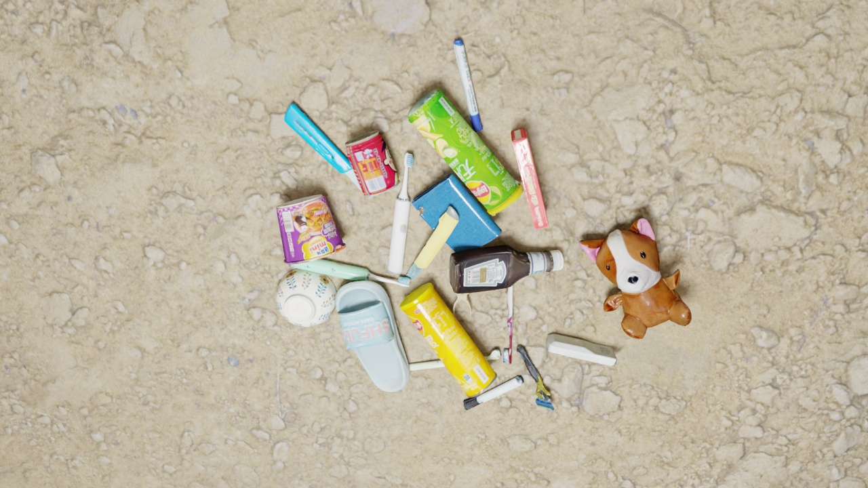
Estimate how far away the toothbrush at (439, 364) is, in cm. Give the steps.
Edges: (409, 369), (502, 353)
Real size across the view ≈ 18.0 cm
Size in pixels = sqrt((502 - 409)^2 + (369 - 353)^2) = 94 px
Focal length ≈ 620 px
Depth = focal length * real size / size in pixels = 620 * 18.0 / 94 = 118.7 cm
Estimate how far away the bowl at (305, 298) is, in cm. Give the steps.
Edges: (275, 298), (335, 298)
Real size across the view ≈ 10.9 cm
Size in pixels = 335 - 275 = 60 px
Depth = focal length * real size / size in pixels = 620 * 10.9 / 60 = 112.6 cm
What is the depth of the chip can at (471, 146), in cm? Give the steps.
Edges: (420, 99), (510, 204)
Real size across the view ≈ 22.4 cm
Size in pixels = sqrt((510 - 420)^2 + (204 - 99)^2) = 138 px
Depth = focal length * real size / size in pixels = 620 * 22.4 / 138 = 100.6 cm
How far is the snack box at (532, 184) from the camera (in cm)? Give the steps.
Edges: (517, 129), (541, 228)
Real size across the view ≈ 16.7 cm
Size in pixels = sqrt((541 - 517)^2 + (228 - 129)^2) = 102 px
Depth = focal length * real size / size in pixels = 620 * 16.7 / 102 = 101.5 cm
